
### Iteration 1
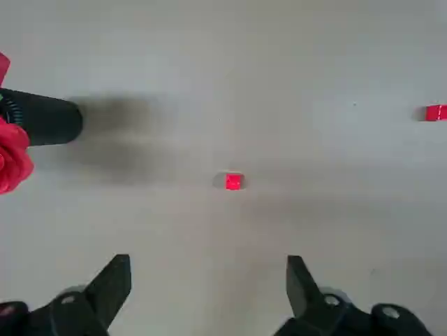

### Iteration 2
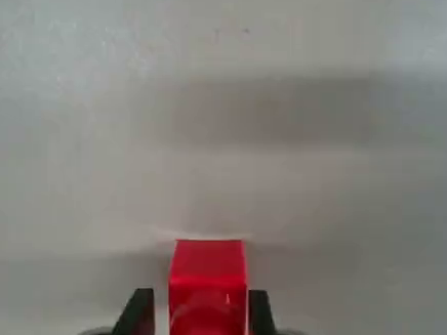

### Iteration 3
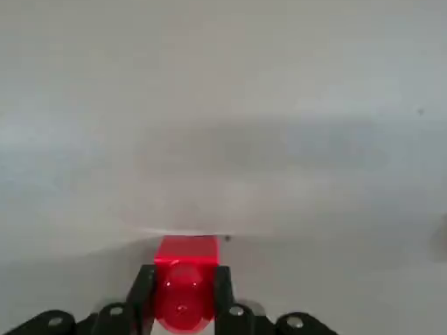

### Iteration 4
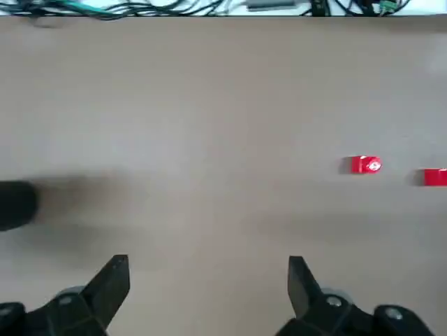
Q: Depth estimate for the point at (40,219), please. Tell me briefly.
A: Roughly 56.0 cm from the viewpoint.
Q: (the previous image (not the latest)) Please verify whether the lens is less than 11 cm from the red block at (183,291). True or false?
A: False.
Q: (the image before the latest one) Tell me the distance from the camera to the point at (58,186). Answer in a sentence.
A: The depth is 18.2 cm.
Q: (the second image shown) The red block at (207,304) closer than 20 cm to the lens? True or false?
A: True.
